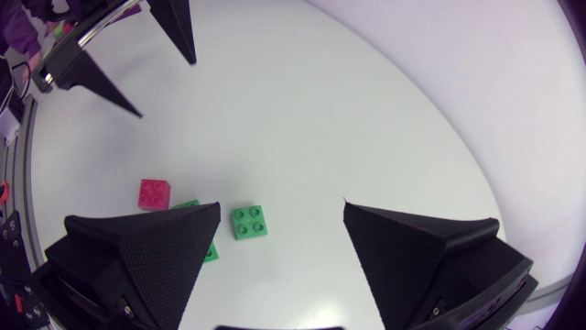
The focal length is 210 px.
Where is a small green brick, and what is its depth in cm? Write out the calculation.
Position in the image: (249, 221)
Edges: (232, 225), (264, 219)
Size in the image = √((264 - 232)² + (225 - 219)²) = 33 px
Real size ≈ 3.2 cm
Depth = focal length · real size / size in the image = 210 · 3.2 / 33 = 20.4 cm
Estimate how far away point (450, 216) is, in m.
0.285
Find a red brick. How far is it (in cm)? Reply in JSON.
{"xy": [154, 193], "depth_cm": 18.3}
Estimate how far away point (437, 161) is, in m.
0.344
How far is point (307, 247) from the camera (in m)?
0.214
